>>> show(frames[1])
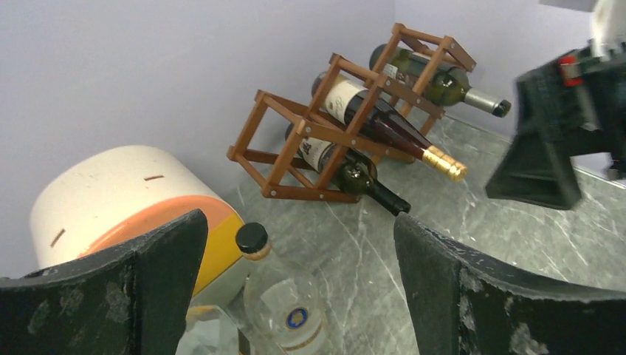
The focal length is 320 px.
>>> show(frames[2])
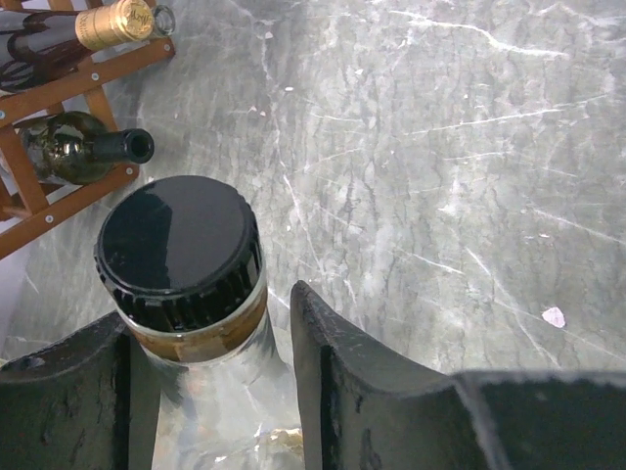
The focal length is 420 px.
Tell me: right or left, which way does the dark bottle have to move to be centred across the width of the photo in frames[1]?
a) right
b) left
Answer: b
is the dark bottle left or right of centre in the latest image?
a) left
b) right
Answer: a
